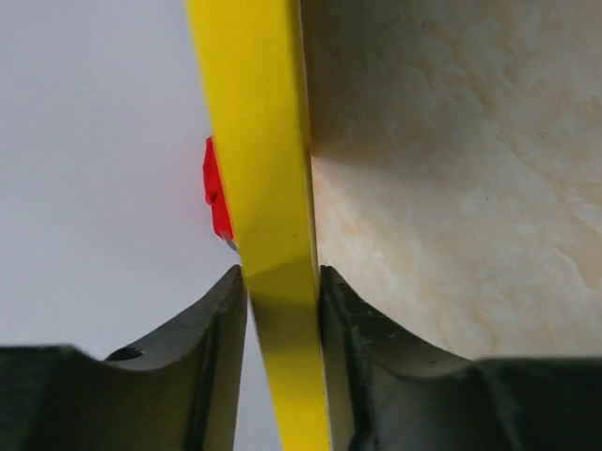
**Question:** How much is the distance from the spot at pixel 130,274 to the spot at pixel 485,262 in inches?
**Answer:** 19.2 inches

**Question:** What's the depth to the spot at pixel 485,262 in inches?
**Answer:** 11.3 inches

**Question:** Does the spot at pixel 476,118 lie beyond 4 inches of the camera?
**Answer:** Yes

